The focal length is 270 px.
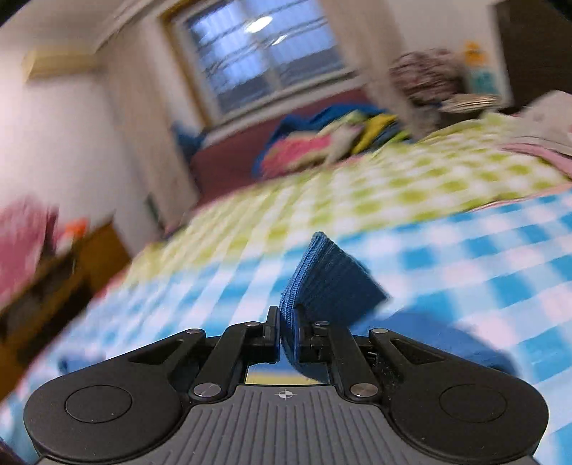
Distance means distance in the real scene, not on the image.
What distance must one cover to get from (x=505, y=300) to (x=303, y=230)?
0.45 metres

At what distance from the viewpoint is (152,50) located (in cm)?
186.3

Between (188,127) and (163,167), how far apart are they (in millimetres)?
432

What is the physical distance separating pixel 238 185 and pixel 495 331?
205.8 cm

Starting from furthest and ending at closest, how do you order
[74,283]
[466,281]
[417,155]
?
[74,283]
[417,155]
[466,281]

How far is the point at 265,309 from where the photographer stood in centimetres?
41.0

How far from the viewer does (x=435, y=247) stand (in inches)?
15.02

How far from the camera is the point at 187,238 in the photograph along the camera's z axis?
0.94 meters

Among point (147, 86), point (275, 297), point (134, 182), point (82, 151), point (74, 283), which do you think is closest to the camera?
point (275, 297)

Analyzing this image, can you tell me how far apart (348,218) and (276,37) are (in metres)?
2.20

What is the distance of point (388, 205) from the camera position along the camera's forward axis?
1.872 ft

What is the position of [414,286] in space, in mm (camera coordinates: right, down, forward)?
(176, 71, 329)

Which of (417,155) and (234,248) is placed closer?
(234,248)

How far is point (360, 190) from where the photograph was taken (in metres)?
0.71

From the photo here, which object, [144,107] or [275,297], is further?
[144,107]

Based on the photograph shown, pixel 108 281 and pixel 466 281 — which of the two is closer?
pixel 466 281

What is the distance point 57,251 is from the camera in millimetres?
1006

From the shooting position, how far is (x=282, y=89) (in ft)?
6.86

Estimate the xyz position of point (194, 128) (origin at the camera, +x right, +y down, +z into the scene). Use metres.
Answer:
(-0.830, -0.958, 2.212)

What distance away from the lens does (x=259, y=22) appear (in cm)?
189.2

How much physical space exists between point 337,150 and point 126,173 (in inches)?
76.55

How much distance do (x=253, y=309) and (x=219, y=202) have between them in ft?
3.05

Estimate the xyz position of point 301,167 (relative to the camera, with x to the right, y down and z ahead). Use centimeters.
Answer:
(9.3, -39.2, 156.8)
